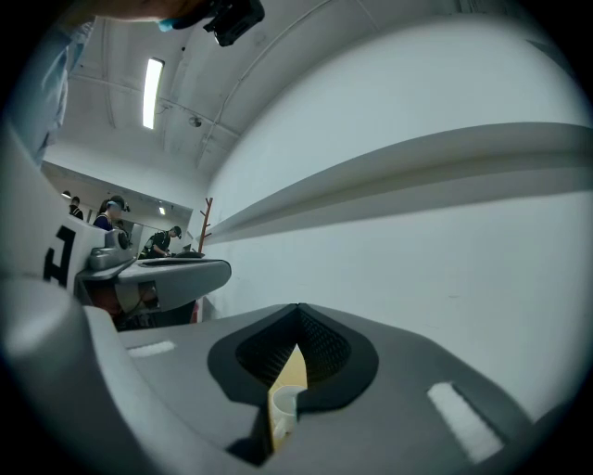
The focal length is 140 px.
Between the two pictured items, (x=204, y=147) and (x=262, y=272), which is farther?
(x=204, y=147)

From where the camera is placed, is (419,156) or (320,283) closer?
(419,156)

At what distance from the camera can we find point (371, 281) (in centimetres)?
41.4

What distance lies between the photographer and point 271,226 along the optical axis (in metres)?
0.849

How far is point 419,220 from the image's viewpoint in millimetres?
349

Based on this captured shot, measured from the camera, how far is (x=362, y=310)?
408 millimetres

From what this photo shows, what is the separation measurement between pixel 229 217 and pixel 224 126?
1710 mm

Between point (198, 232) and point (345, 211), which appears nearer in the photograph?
point (345, 211)

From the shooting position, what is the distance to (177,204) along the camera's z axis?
90.18 inches

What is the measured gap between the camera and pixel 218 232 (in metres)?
1.557

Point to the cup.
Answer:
(283, 405)

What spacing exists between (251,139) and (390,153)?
4.582 feet

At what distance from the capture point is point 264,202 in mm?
747

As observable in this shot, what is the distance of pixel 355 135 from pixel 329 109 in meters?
0.292

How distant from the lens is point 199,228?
2.276 meters

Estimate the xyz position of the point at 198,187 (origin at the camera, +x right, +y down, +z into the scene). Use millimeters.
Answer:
(-2169, -1026, 2582)

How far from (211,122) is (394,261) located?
251.5 cm

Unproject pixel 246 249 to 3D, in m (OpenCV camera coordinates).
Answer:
(-0.396, 0.106, 1.015)
